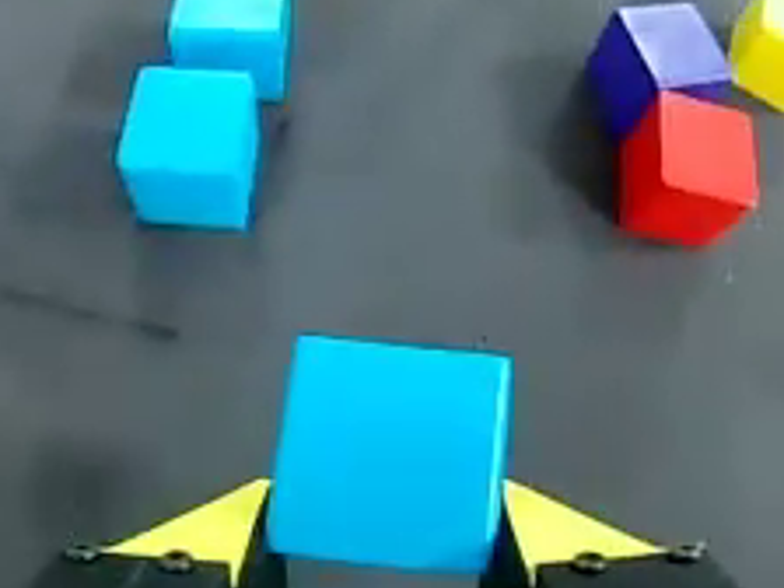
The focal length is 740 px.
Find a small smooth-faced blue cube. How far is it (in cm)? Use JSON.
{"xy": [232, 1], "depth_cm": 19.1}
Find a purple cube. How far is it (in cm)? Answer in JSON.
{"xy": [663, 47], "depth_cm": 20.0}
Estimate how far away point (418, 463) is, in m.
0.09
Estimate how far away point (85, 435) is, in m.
0.17
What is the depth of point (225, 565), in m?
0.08
